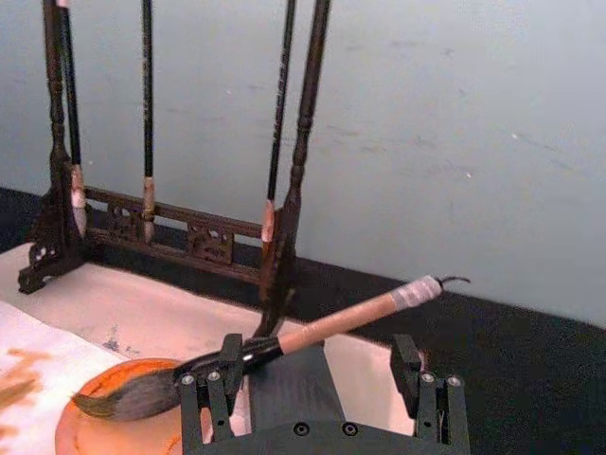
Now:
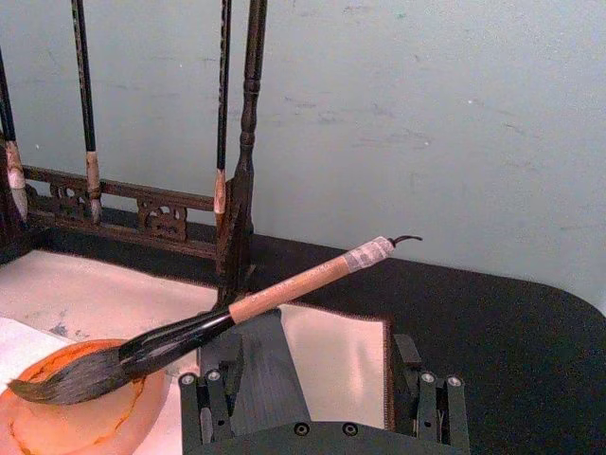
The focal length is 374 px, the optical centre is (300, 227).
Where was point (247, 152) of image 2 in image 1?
[297, 184]
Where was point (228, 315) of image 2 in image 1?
[277, 345]
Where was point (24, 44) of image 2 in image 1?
[87, 71]
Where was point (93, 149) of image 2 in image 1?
[150, 174]
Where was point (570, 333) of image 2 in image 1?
out of view
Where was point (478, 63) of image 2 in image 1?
[524, 97]
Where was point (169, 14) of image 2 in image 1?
[221, 45]
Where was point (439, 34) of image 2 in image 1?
[485, 69]
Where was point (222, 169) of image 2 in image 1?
[271, 199]
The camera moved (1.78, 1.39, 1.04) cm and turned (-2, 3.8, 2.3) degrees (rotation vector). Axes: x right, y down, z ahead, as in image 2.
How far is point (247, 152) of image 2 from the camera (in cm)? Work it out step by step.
In image 1: (297, 184)
Lens distortion: small
With the camera's turn undone = (297, 184) rotated by (2, -3.8, -2.3) degrees = (270, 171)
Disparity in x = 270 - 247 = 23 px
Pixels from centre = 270 - 300 = -30 px
Depth = (focal length * move right - pixels from centre * move ahead) / disparity = (374 * 1.78 - (-30) * 1.04) / 23 = (665.72 - (-31.2)) / 23 = 696.92 / 23 = 30.3 cm
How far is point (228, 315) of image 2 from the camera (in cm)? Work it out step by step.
In image 1: (277, 345)
Lens distortion: small
With the camera's turn undone = (277, 345) rotated by (2, -3.8, -2.3) degrees = (257, 333)
Disparity in x = 257 - 228 = 29 px
Pixels from centre = 257 - 300 = -43 px
Depth = (focal length * move right - pixels from centre * move ahead) / disparity = (374 * 1.78 - (-43) * 1.04) / 29 = (665.72 - (-44.72)) / 29 = 710.44 / 29 = 24.5 cm
